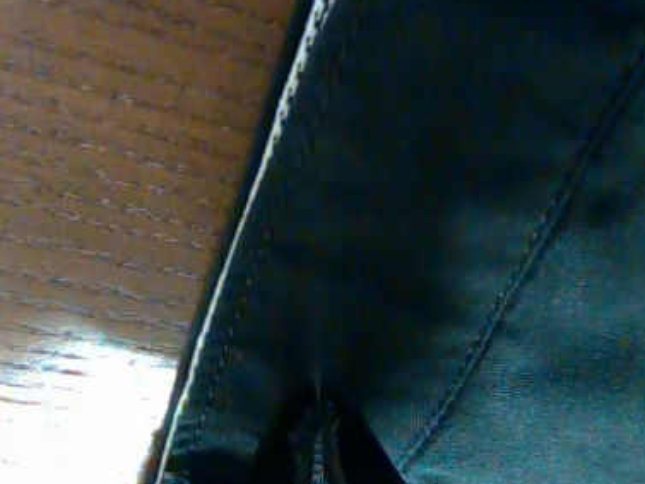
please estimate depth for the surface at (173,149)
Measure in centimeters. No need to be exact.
~7 centimeters.
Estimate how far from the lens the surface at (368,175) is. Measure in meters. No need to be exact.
~0.08 meters.
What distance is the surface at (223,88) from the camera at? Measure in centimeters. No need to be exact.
~7 centimeters.
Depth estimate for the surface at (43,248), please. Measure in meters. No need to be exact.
~0.08 meters.
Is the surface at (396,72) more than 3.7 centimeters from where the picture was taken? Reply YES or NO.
YES.
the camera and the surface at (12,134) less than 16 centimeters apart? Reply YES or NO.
YES.
